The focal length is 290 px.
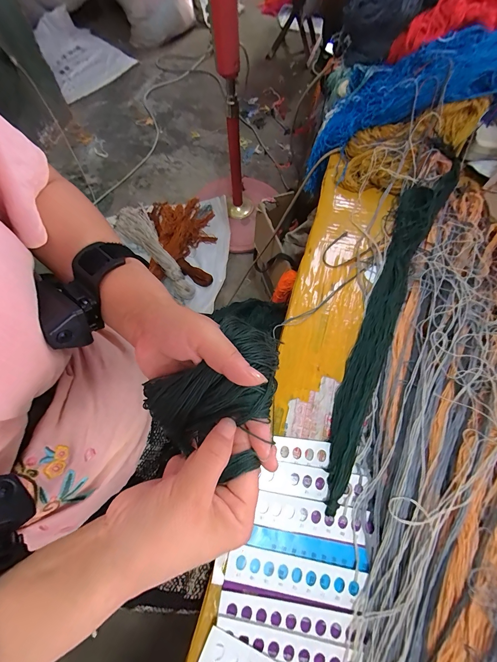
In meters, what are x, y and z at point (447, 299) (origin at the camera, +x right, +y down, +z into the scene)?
(0.252, -0.040, 0.373)

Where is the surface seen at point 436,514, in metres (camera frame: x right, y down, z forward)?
(0.177, 0.173, 0.276)

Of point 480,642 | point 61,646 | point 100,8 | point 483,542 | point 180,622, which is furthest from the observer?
point 100,8

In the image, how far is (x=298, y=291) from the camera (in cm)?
40.6

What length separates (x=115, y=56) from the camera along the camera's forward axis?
154.5 centimetres

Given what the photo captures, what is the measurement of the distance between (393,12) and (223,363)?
25.07 inches

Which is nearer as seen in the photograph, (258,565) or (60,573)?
(60,573)

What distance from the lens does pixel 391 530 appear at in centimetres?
28.0

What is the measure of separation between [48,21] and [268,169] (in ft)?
4.542

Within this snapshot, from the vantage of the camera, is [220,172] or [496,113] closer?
[496,113]

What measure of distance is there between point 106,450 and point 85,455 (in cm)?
2.0

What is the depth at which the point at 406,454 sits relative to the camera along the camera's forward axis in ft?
1.009

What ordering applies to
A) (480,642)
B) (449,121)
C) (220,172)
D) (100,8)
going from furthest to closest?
(100,8), (220,172), (449,121), (480,642)

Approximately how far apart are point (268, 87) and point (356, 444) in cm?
186.0

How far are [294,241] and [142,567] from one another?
0.707 metres

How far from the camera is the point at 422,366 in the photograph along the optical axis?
0.347m

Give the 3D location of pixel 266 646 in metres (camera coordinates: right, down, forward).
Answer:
(0.016, 0.274, 0.255)

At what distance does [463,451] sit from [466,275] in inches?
8.96

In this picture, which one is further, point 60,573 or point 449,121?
point 449,121

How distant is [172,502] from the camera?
0.160 m

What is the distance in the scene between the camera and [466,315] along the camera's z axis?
361 mm

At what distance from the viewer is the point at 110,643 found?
695mm

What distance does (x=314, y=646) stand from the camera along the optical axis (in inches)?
10.06
